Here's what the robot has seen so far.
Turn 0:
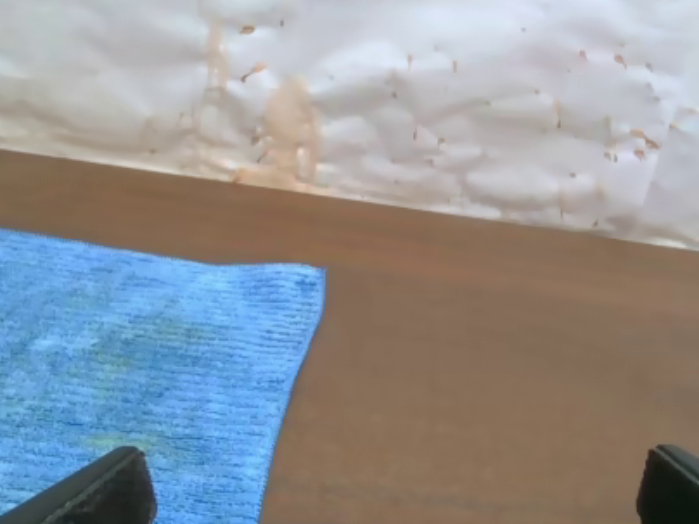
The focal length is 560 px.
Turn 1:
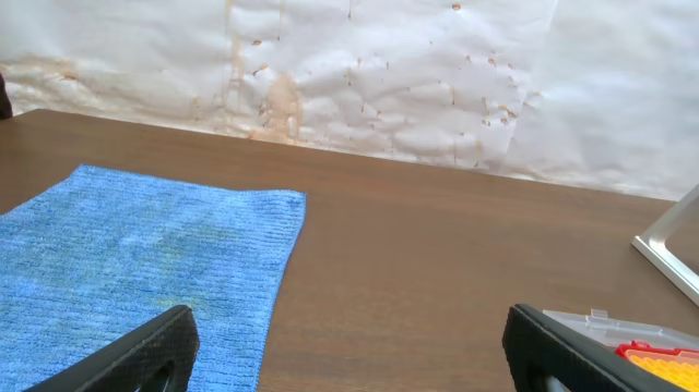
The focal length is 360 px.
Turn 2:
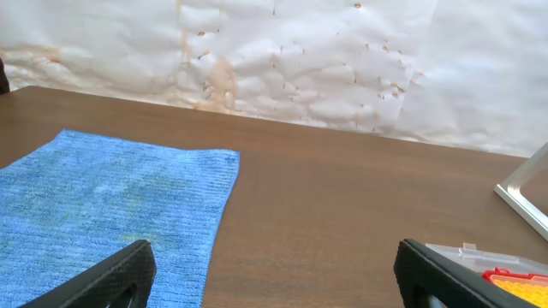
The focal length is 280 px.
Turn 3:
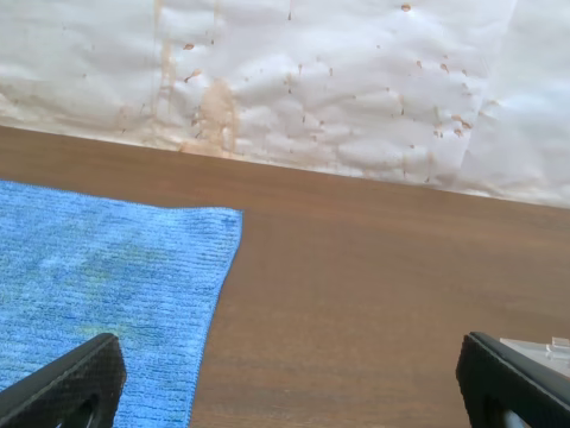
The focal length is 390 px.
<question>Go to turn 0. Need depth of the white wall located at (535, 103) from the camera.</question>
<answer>About 55.0 centimetres</answer>
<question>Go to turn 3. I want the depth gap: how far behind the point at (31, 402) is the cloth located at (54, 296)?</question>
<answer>About 24.1 centimetres</answer>
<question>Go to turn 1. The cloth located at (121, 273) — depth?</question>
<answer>About 30.7 centimetres</answer>
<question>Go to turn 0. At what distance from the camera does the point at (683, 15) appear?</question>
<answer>About 50.5 centimetres</answer>
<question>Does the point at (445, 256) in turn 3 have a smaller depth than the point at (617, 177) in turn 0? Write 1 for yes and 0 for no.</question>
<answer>1</answer>
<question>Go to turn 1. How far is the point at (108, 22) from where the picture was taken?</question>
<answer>About 52.8 centimetres</answer>
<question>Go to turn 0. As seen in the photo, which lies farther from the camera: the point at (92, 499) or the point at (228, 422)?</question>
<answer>The point at (228, 422)</answer>
